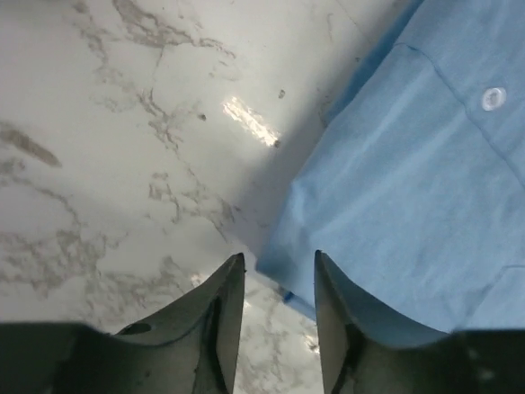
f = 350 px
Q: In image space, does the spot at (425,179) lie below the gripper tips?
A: No.
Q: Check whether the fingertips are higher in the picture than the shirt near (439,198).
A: No.
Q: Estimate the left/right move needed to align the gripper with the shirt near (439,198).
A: Right by 3.3 inches.
